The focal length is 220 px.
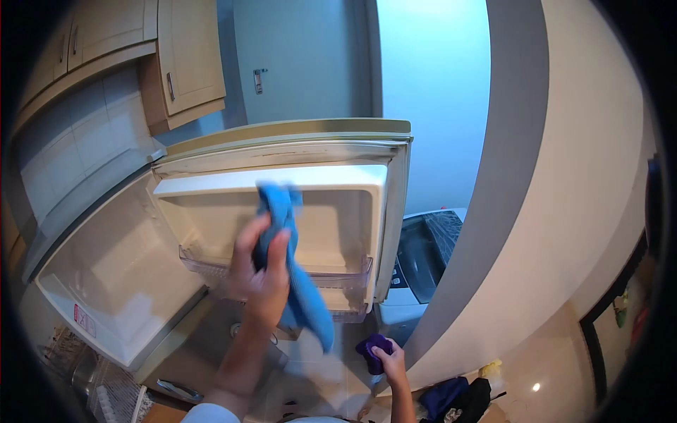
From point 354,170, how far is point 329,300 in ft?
1.20

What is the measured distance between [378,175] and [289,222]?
0.14 meters

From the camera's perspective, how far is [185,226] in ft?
1.35

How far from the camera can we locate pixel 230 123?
1101 mm

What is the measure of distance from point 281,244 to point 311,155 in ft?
0.52

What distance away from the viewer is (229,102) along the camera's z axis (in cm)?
103.5

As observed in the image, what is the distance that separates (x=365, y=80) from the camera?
3.345ft

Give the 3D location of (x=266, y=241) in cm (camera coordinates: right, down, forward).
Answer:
(-6.6, 3.3, 20.7)

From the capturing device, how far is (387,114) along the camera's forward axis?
0.82 metres

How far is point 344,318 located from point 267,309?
0.32 meters

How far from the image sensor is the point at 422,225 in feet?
2.93

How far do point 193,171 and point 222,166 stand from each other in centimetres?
7.3

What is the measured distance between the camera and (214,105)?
2.390 feet

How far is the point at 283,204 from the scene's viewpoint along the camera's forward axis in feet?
0.67

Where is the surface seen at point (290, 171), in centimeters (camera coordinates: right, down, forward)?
(-6.2, -5.3, 31.2)

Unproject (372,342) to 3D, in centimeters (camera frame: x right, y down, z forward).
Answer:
(9.4, 32.0, 43.8)

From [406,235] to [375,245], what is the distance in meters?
0.60

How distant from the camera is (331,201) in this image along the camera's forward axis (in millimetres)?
375
